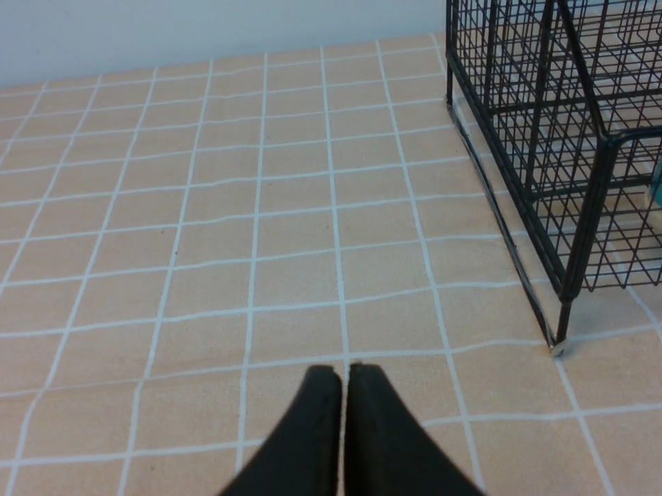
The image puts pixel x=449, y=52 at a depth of 43 centimeters.
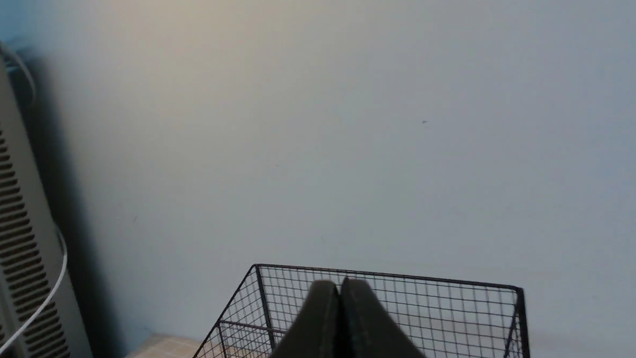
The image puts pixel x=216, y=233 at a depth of 92 centimeters.
